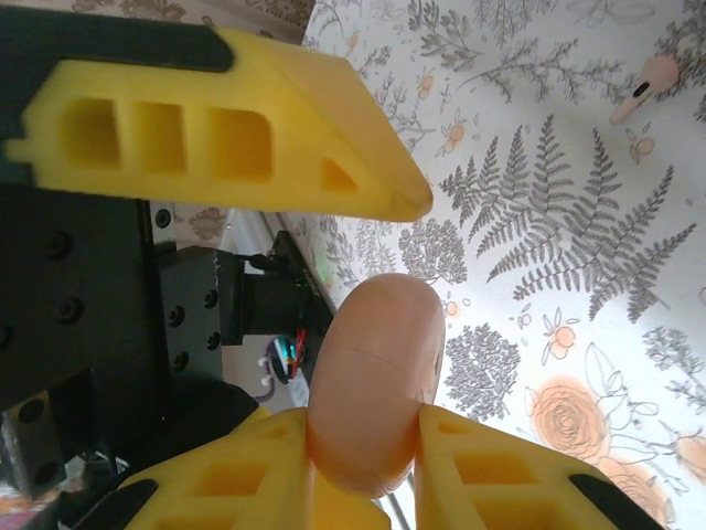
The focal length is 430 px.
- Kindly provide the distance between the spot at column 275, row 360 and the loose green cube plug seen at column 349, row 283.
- not in frame
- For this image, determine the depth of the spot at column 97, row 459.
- approximately 11.5 centimeters
